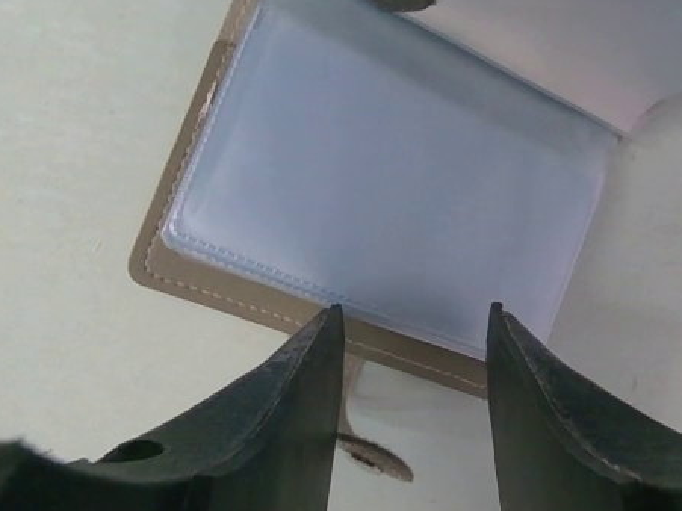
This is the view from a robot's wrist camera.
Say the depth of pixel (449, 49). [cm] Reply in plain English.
The estimated depth of pixel (449, 49) from the camera is 15.2 centimeters.
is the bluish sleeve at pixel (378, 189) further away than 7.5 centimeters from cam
yes
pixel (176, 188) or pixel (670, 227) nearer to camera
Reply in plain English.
In the comparison between pixel (176, 188) and pixel (670, 227), the closer to the camera is pixel (176, 188).
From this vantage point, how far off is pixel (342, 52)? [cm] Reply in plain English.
The camera is separated from pixel (342, 52) by 14.6 centimeters.
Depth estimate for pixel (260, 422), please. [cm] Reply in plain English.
Pixel (260, 422) has a depth from the camera of 8.5 centimeters.
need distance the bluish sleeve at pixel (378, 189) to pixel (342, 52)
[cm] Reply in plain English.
The estimated distance from pixel (342, 52) to the bluish sleeve at pixel (378, 189) is 3.2 centimeters.
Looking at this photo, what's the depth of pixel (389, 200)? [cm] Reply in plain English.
The range from the camera to pixel (389, 200) is 15.7 centimeters.
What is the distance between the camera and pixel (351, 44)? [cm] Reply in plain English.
Pixel (351, 44) has a depth from the camera of 14.6 centimeters.
